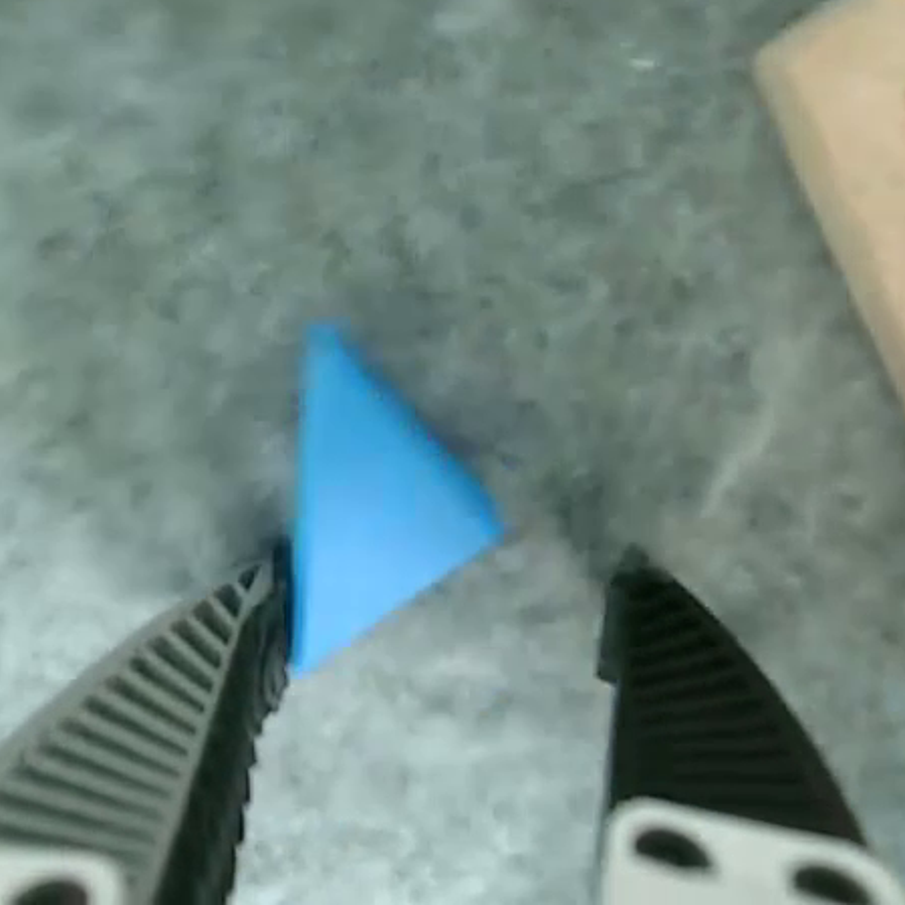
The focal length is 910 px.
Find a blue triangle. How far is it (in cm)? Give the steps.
Location: (394, 512)
Endpoints: (298, 499), (493, 506)
Span in the image = sqrt((493 - 298)**2 + (506 - 499)**2) = 195 px
Physical span ~ 2.5 cm
Distance from the camera = focal length * physical span / span in the image = 910 * 2.5 / 195 = 11.7 cm
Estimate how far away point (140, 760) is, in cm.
8.5
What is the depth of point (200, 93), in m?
0.097
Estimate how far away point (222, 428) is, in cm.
11.3
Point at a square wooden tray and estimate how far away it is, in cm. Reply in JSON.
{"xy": [841, 73], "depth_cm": 9.4}
